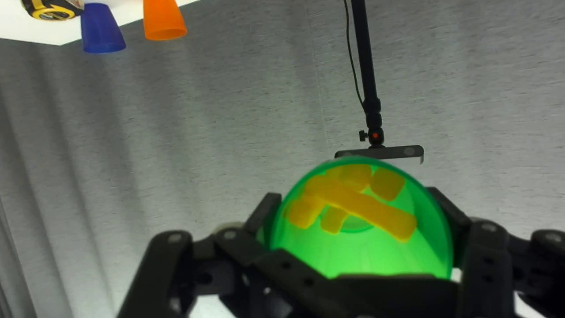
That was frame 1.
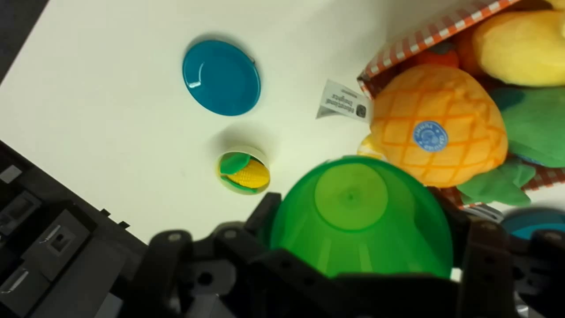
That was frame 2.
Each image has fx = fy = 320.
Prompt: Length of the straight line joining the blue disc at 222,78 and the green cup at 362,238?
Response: Somewhere around 0.29 metres.

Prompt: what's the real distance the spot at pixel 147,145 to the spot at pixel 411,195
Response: Best guess: 0.44 metres.

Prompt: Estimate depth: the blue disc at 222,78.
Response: It's about 0.40 metres away.

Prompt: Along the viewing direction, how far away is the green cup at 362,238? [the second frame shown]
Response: Depth: 0.18 metres.

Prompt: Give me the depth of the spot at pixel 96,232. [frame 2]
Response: About 2.43 metres from the camera.

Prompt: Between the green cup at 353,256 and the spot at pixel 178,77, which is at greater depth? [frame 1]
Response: The farther one is the spot at pixel 178,77.

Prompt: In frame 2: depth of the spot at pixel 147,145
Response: Estimated at 0.51 metres.

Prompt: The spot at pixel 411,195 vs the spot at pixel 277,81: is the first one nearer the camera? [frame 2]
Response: Yes

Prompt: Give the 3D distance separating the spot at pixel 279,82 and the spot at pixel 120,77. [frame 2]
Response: Estimated: 0.22 metres.

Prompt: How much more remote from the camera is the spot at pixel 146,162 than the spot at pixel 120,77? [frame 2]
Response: Roughly 0.10 metres farther from the camera.

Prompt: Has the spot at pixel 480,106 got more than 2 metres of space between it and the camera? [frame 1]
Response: No

